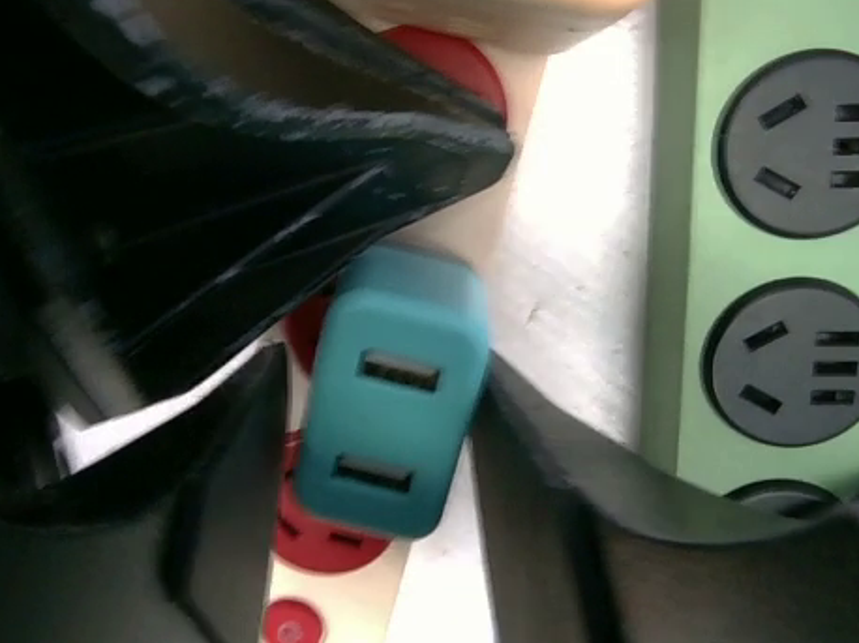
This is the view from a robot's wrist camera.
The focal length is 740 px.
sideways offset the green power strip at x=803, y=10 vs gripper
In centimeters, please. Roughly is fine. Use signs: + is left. -8
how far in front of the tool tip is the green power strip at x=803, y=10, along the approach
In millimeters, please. 46
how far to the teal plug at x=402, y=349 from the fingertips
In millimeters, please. 34
